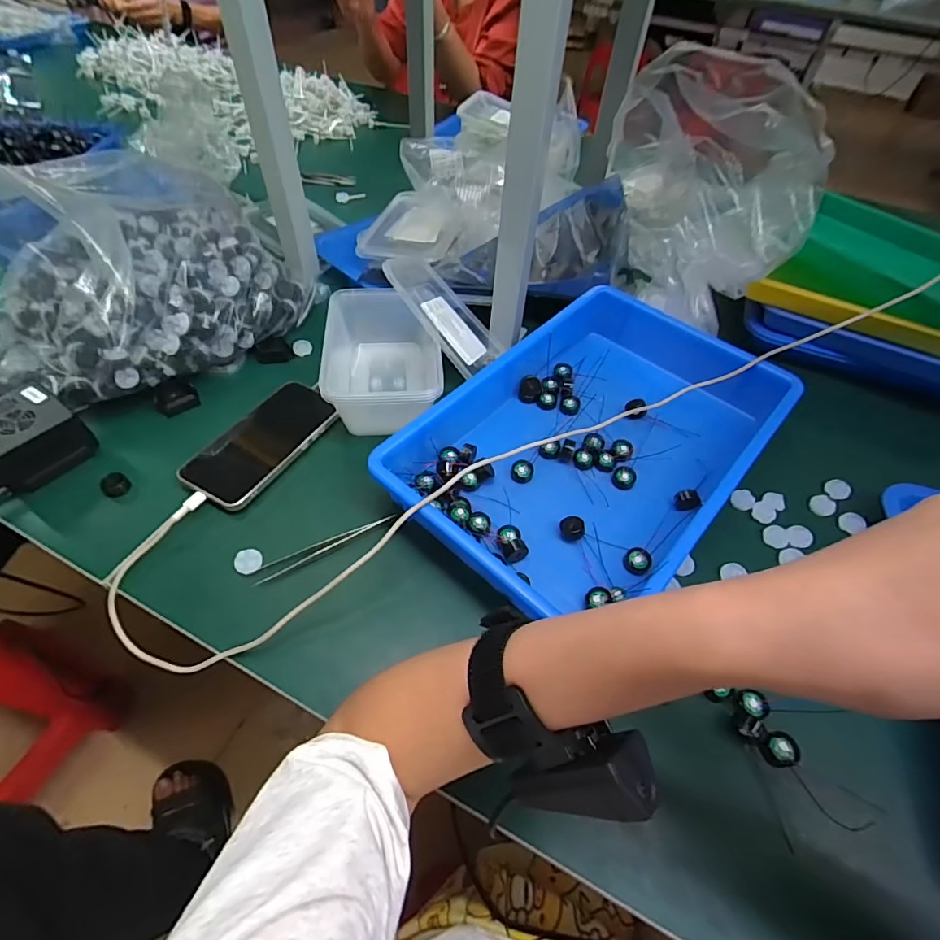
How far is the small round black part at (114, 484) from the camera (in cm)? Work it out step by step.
Edge pixels: (100, 485), (132, 485)
Physical size ≈ 3.0 cm
Size in the image = 132 − 100 = 32 px
Focal length ≈ 480 px
Distance from the camera = focal length × physical size / size in the image = 480 × 3.0 / 32 = 45.0 cm
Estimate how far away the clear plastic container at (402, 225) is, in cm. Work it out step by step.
Edge pixels: (362, 232), (460, 232)
Physical size ≈ 14.1 cm
Size in the image = 460 − 362 = 98 px
Distance from the camera = focal length × physical size / size in the image = 480 × 14.1 / 98 = 69.1 cm
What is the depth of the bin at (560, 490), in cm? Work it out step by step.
Edge pixels: (691, 327), (477, 576)
Physical size ≈ 31.0 cm
Size in the image = √((691 − 477)² + (576 − 327)²) = 328 px
Distance from the camera = focal length × physical size / size in the image = 480 × 31.0 / 328 = 45.4 cm
